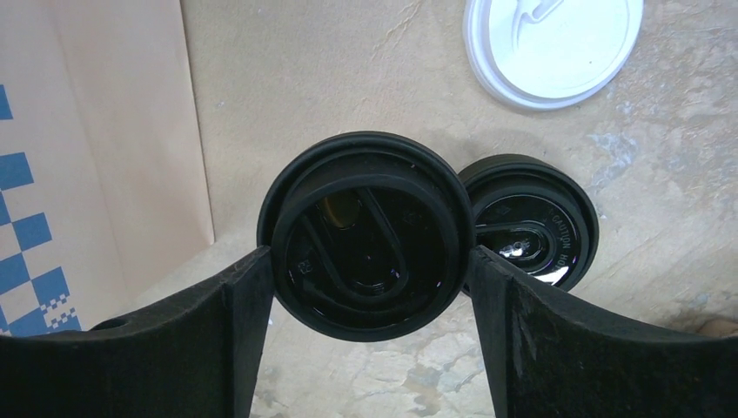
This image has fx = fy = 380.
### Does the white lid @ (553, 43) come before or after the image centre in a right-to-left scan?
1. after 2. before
2.

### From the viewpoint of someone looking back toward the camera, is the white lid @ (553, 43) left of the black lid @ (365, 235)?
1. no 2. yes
2.

